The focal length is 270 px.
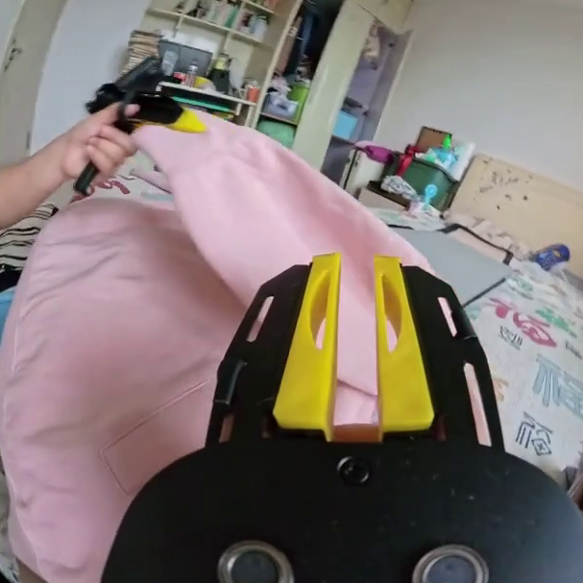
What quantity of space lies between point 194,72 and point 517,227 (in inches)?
148.05

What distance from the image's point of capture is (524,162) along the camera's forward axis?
1792 mm

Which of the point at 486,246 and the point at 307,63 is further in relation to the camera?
the point at 307,63

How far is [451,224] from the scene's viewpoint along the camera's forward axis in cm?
195.0

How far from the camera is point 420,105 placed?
8.677ft

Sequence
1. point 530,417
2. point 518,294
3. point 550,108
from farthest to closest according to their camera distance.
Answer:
point 550,108
point 518,294
point 530,417

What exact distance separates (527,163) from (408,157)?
1266 millimetres

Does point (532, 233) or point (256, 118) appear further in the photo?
point (256, 118)

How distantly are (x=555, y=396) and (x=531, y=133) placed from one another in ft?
9.395

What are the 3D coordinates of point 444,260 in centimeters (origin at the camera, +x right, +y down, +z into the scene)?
(63.3, -12.3, 101.1)

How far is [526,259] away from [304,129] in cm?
296.7

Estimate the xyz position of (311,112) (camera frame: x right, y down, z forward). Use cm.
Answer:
(15.4, -224.9, 301.8)

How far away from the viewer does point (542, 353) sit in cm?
49.7

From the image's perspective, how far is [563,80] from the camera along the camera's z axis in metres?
1.231

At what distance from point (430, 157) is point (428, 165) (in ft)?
0.353

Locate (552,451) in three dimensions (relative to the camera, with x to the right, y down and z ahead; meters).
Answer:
(0.387, 0.278, 0.256)

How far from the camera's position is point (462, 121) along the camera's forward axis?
2.262 metres

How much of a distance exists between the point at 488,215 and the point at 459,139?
995 millimetres

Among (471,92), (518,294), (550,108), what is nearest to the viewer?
(518,294)

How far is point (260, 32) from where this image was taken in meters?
2.593

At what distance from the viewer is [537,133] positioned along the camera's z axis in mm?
1629

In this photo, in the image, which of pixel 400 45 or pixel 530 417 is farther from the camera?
pixel 400 45

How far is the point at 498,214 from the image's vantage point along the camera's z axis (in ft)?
6.612
